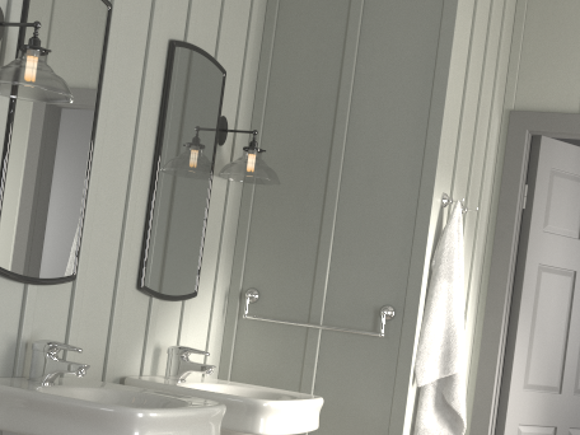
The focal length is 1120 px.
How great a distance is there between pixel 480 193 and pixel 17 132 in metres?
2.41

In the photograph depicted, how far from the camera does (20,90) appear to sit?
2.92m

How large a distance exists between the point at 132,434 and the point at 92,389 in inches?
20.6

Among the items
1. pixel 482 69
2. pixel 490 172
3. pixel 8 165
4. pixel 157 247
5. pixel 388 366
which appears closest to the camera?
pixel 8 165

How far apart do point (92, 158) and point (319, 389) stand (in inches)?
54.1

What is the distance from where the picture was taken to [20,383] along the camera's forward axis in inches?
118

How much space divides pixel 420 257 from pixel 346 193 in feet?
1.24

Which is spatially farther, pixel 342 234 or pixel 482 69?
pixel 482 69

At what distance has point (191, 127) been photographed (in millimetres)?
3912

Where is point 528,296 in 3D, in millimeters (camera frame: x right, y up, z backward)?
(1064, -357, -5041)

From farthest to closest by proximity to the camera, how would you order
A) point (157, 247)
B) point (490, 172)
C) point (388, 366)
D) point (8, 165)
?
point (490, 172) > point (388, 366) > point (157, 247) > point (8, 165)

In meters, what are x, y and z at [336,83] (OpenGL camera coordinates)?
(0.18, 0.51, -4.31)

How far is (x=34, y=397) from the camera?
2750mm

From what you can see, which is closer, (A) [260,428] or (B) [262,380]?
(A) [260,428]

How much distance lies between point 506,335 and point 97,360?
2210 mm

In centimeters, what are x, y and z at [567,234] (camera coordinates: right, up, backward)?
(128, -8, -521)

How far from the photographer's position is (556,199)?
5.15 metres

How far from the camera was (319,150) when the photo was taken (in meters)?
4.30

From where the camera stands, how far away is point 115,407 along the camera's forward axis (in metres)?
2.68

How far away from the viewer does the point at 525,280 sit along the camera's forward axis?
198 inches

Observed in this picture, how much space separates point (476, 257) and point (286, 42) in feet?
4.11

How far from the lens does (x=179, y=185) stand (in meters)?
3.87

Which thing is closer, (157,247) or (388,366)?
(157,247)
